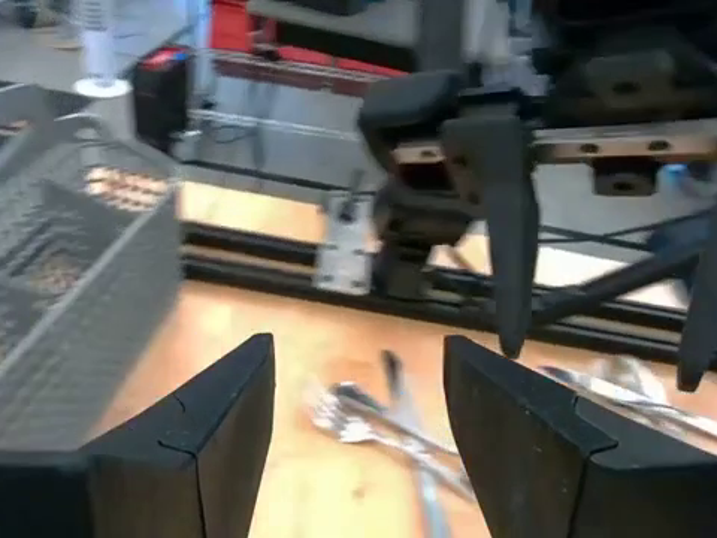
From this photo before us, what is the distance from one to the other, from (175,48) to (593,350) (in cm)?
234.3

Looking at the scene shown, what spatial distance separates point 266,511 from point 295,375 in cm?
11.8

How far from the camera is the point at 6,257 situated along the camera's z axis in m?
0.303

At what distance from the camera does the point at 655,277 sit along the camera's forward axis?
1.459 ft

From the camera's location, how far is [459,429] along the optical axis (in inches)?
4.04

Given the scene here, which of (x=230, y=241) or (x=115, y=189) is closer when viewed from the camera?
(x=115, y=189)

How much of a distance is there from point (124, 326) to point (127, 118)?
2.523 meters

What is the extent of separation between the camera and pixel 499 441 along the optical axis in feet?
0.275

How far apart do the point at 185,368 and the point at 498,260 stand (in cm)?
31.1

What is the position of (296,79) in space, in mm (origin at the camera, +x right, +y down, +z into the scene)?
(-299, -901, 2296)

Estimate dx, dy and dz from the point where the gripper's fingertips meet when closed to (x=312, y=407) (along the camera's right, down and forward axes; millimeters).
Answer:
(-39, 92, 282)

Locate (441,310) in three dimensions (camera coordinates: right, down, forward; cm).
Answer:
(8.1, 4.1, 49.1)

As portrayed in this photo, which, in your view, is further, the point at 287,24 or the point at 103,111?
the point at 103,111

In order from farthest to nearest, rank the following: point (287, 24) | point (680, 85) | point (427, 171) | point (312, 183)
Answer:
point (312, 183), point (287, 24), point (427, 171), point (680, 85)

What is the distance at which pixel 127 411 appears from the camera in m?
0.355

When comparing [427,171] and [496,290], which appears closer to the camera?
[496,290]

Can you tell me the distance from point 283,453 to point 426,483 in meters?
0.108

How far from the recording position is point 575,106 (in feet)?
0.577

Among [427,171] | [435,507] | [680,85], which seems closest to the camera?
[680,85]

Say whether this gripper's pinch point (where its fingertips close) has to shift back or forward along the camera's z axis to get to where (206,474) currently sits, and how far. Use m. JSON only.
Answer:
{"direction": "back", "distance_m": 0.051}

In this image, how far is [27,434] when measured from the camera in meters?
0.250

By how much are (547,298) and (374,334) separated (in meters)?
0.174

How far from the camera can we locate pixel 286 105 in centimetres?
246.9

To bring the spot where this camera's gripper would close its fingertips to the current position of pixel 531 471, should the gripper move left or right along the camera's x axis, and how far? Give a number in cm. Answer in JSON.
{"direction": "right", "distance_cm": 2.5}

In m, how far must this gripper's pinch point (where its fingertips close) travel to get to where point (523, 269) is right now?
0.078

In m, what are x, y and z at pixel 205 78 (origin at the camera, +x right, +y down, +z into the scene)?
(-0.750, -0.931, 2.316)

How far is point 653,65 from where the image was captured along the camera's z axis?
0.507ft
